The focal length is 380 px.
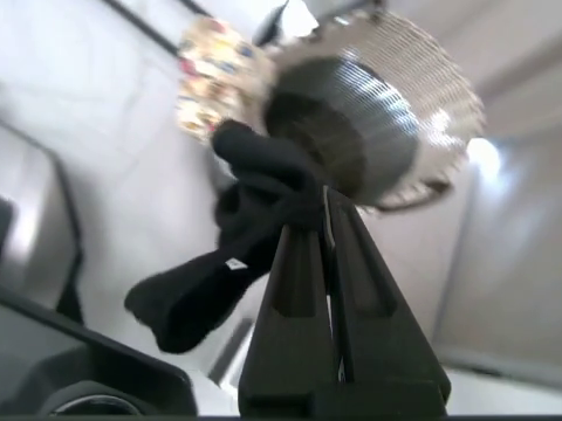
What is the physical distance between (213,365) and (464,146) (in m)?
0.690

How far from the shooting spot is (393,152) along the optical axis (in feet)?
2.891

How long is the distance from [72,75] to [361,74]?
62.7 centimetres

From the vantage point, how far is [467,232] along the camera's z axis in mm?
1276

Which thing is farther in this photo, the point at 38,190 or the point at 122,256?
the point at 122,256

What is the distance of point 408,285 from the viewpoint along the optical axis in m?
1.149

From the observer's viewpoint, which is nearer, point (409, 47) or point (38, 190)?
point (38, 190)

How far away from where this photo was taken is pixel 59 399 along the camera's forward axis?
0.281 metres

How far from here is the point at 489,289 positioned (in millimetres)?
1094

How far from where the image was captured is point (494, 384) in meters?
0.952

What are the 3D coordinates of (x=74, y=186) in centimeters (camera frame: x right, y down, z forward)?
(-43.4, -5.0, 79.5)

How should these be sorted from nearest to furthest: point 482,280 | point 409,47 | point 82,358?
1. point 82,358
2. point 409,47
3. point 482,280

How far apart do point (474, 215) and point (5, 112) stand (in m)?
1.350

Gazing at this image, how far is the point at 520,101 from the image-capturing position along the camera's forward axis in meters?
1.187

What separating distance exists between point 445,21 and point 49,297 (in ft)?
3.699

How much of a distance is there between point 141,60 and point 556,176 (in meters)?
1.227

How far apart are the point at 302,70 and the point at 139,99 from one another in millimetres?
386

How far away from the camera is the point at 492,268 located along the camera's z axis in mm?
1127

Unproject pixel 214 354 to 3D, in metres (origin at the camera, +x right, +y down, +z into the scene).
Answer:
(-0.149, 0.326, 0.850)

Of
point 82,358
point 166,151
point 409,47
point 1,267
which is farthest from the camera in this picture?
point 166,151

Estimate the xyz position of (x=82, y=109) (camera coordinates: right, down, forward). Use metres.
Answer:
(-0.434, -0.221, 0.826)

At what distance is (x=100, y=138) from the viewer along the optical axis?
0.832 metres
